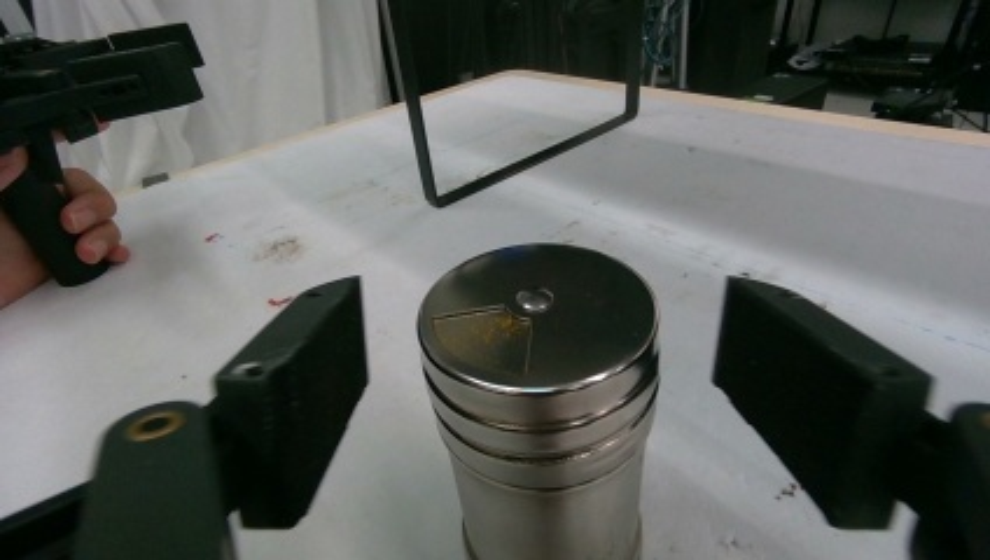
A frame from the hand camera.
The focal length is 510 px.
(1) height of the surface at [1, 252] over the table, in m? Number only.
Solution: 0.026
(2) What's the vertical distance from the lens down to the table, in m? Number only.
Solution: 0.130
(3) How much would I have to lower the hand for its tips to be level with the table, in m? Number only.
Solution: 0.061
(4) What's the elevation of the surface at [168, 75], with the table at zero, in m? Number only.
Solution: 0.097
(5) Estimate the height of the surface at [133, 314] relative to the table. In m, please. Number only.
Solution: 0.000
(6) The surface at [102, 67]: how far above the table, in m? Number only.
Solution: 0.103
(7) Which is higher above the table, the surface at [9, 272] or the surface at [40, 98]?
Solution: surface at [40, 98]
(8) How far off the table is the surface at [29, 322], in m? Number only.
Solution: 0.000
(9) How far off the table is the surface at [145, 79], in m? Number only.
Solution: 0.097
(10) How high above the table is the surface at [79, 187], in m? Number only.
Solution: 0.045
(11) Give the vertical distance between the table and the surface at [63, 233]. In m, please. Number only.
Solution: 0.028
